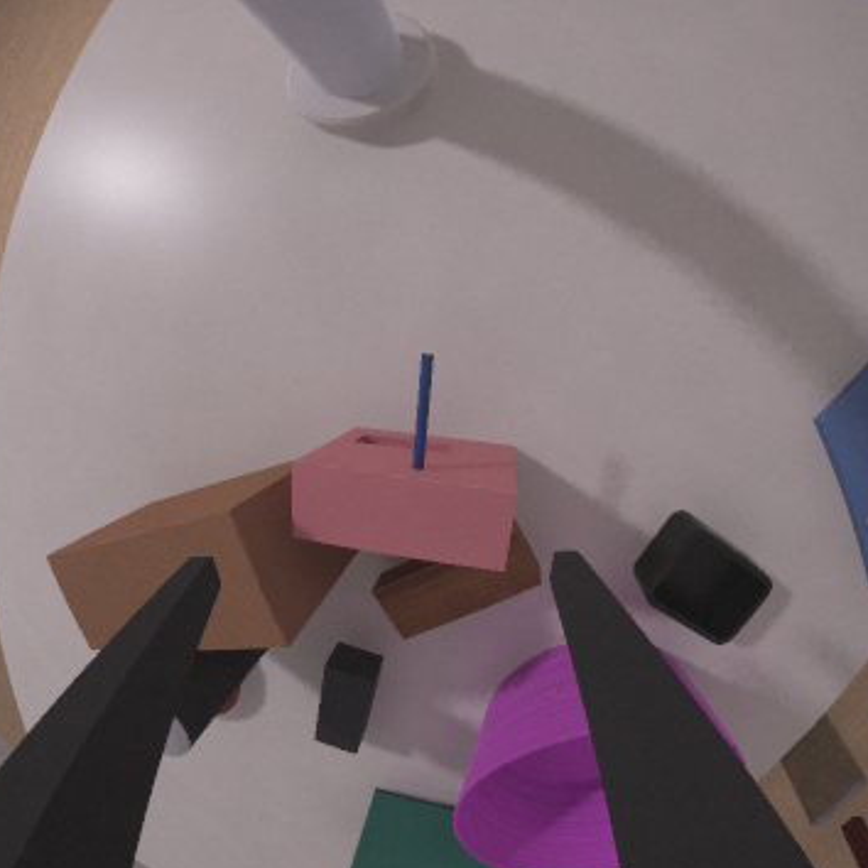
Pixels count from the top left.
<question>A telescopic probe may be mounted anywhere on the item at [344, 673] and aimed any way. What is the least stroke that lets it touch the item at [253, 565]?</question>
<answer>About 6.5 centimeters.</answer>
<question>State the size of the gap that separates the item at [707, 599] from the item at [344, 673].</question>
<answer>About 17.5 centimeters.</answer>
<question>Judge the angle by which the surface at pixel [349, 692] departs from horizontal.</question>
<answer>About 0°.</answer>
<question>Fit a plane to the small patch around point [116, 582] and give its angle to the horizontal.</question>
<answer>About 0°.</answer>
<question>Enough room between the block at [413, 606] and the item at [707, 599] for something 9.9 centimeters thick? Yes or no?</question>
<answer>No.</answer>
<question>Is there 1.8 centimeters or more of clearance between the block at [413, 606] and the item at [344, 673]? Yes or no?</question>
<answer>Yes.</answer>
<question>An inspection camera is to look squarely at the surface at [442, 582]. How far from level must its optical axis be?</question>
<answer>About 90°.</answer>
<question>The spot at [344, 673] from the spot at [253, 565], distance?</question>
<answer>About 13.9 centimeters.</answer>
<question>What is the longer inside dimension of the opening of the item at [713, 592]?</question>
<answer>About 6.8 centimeters.</answer>
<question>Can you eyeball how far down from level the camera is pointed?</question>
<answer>About 76°.</answer>
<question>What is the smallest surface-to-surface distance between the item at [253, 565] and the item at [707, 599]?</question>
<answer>About 17.0 centimeters.</answer>
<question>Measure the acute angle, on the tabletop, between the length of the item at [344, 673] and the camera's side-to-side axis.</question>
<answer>About 77°.</answer>
